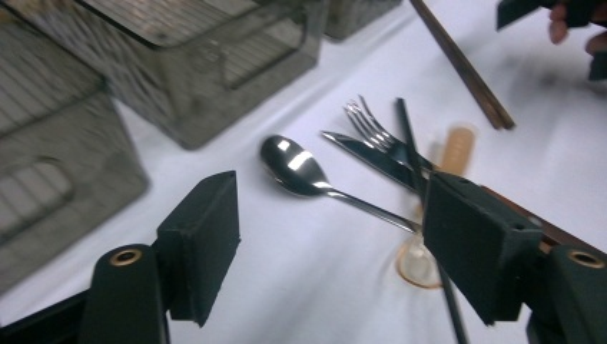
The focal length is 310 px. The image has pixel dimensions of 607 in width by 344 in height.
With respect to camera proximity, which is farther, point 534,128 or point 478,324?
point 534,128

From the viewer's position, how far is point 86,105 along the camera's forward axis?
12.7 cm

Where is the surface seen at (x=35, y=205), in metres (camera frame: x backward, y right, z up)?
(-0.135, -0.118, -0.015)

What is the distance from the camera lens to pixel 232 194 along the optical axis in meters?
0.092

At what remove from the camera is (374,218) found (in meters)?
0.194

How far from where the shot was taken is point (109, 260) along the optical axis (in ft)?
0.209

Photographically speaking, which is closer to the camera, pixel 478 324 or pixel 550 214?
pixel 478 324

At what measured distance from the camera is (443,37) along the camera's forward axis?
1.087 ft

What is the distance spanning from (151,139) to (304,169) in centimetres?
10.9

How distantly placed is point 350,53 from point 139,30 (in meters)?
0.201

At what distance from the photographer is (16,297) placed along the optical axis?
0.148m

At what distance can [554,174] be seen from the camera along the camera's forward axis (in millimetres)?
232

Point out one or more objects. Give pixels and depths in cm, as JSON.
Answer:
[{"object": "spoon", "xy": [294, 166], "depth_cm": 19.2}]

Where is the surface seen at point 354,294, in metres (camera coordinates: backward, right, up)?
(-0.165, 0.027, -0.065)

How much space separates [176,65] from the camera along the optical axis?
160mm

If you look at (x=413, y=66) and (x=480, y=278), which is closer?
(x=480, y=278)

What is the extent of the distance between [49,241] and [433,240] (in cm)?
17.3

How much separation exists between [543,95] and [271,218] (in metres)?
0.286
